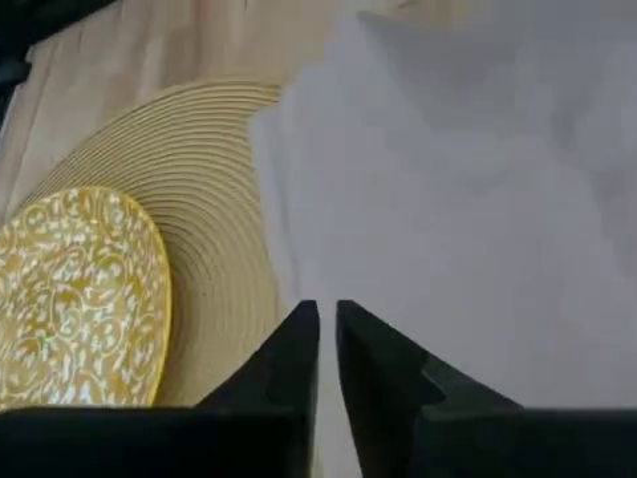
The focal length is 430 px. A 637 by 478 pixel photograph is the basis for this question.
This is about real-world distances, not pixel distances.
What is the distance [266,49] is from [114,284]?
7.49 inches

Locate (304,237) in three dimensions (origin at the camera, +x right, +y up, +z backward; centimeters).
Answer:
(-0.8, 0.1, -22.7)

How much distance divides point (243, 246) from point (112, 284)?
0.087m

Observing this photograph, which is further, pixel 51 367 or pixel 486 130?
pixel 51 367

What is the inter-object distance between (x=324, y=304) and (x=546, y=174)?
114 millimetres

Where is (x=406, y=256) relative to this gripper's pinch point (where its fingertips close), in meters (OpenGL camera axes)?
(0.039, 0.011, -0.093)

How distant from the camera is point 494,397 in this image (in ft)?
0.208

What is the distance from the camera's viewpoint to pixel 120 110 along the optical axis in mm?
343

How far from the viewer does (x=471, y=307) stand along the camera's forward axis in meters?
0.184

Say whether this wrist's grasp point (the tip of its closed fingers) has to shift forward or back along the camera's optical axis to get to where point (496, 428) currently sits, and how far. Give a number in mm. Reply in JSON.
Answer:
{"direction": "back", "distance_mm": 68}

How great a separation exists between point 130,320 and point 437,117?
7.83 inches

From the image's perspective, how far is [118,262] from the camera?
25.3cm

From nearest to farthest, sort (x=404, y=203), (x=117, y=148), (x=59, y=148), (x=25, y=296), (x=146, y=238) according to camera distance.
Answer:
(x=404, y=203)
(x=146, y=238)
(x=25, y=296)
(x=117, y=148)
(x=59, y=148)

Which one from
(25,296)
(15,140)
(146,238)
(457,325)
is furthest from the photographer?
(15,140)

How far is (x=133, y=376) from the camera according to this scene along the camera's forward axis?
0.216 m

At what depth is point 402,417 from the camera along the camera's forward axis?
6.4 centimetres

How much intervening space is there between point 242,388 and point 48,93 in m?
0.459

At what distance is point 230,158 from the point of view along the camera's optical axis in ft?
0.887

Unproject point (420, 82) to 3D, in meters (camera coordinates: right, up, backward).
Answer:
(0.055, 0.085, -0.241)

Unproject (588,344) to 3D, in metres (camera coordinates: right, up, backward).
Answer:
(0.098, -0.039, -0.165)

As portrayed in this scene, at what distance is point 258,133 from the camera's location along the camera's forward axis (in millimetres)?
271

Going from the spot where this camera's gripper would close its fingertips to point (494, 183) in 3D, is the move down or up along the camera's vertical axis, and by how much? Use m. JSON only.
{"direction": "up", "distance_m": 0.044}

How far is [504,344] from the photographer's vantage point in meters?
0.174

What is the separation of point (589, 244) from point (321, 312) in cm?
11.4

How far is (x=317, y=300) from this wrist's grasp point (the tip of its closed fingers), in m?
0.101

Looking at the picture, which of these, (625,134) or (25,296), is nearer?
(625,134)

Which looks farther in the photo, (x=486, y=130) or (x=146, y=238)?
(x=146, y=238)
